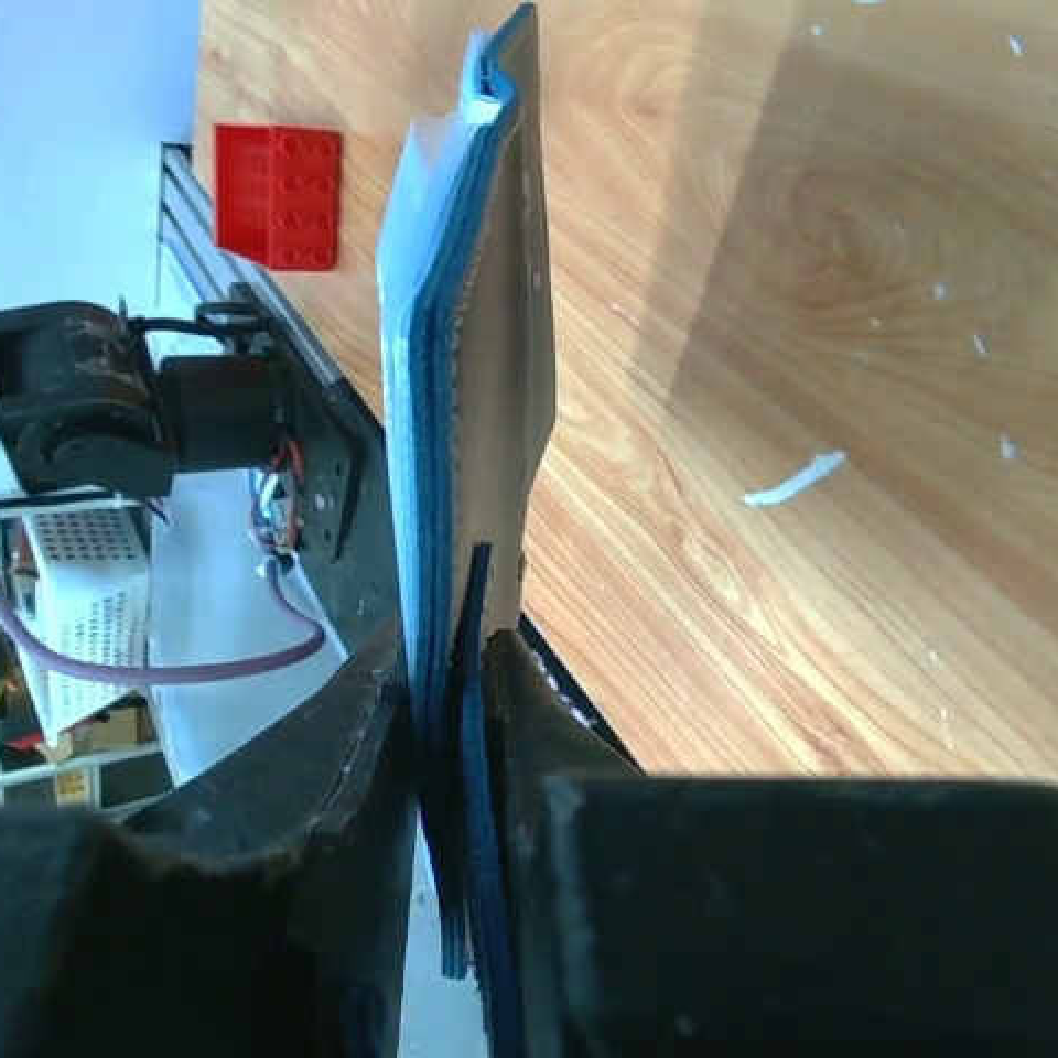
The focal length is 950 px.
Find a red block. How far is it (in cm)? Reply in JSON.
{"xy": [274, 159], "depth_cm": 42.5}
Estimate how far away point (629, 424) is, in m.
0.281
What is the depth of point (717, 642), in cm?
25.9
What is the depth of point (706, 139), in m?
0.242
